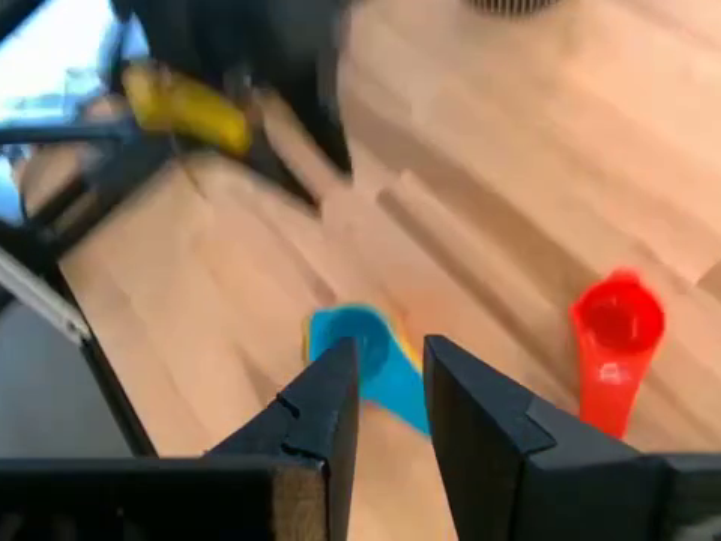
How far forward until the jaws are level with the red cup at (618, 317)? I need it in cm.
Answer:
24.0
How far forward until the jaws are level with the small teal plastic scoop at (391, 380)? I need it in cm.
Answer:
21.3
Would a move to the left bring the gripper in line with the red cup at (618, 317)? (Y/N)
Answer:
N.
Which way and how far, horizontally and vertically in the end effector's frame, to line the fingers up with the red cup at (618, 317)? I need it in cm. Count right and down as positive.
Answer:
[19.7, 10.7]
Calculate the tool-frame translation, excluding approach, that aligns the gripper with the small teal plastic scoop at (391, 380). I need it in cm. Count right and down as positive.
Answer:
[2.1, 14.5]
